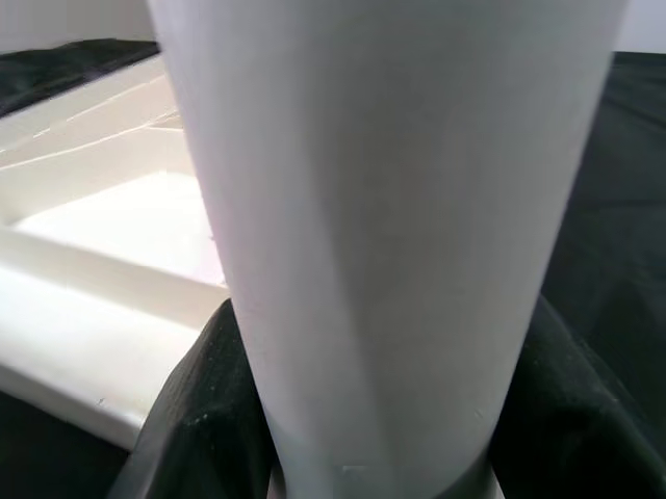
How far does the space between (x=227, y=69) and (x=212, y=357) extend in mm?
40

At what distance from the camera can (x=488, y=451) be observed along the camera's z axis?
2.41 inches

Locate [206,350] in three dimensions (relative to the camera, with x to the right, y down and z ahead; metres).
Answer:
(-0.019, 0.016, 0.063)

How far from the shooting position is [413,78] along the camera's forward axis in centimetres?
4.2

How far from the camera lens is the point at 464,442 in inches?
2.22

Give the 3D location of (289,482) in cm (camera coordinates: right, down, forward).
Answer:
(-0.7, 3.7, 6.4)

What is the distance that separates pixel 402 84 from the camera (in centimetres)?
4.2

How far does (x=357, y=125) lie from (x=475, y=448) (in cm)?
4.6

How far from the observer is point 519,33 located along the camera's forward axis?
4.1 cm

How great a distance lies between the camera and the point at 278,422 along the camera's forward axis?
60mm

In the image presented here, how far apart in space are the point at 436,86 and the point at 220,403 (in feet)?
0.153

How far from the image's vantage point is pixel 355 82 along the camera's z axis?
0.042 m

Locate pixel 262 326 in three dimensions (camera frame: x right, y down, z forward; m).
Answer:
(-0.009, 0.011, 0.055)

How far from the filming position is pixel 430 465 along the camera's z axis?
0.056 metres

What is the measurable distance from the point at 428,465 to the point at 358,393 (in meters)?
0.015

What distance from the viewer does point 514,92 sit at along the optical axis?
0.044m
